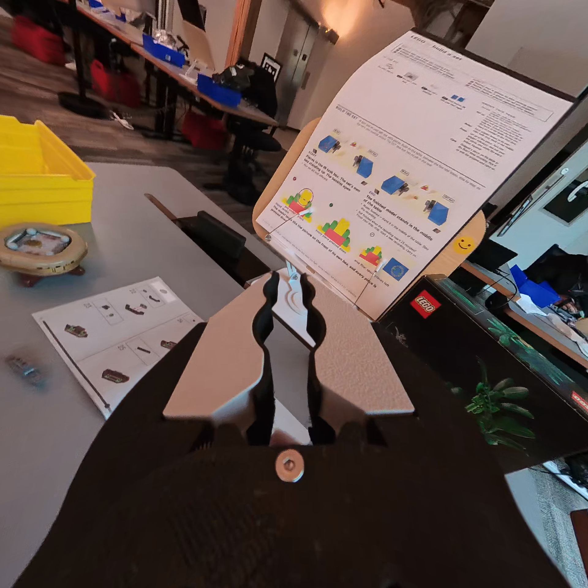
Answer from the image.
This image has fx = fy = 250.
Input: What's the camera's distance to the yellow bin at pixel x=41, y=178? Give it in cm.
Output: 38 cm
Input: What's the distance from my viewpoint to point x=569, y=32? Give it in cm.
Output: 263 cm
Input: What's the straight distance from the booklet at pixel x=114, y=334 over to the yellow bin at pixel x=41, y=178? Give it in cm.
Output: 27 cm
Input: Give me the range from the camera to the booklet at pixel x=114, y=334. Give it in cm.
Output: 36 cm
Input: Which one is closer up, the lego model at pixel x=43, y=248 or the black lego box at pixel x=471, y=366?
Output: the black lego box
Input: Tell me the distance from the camera to point x=533, y=67. Give it in cm.
Output: 285 cm
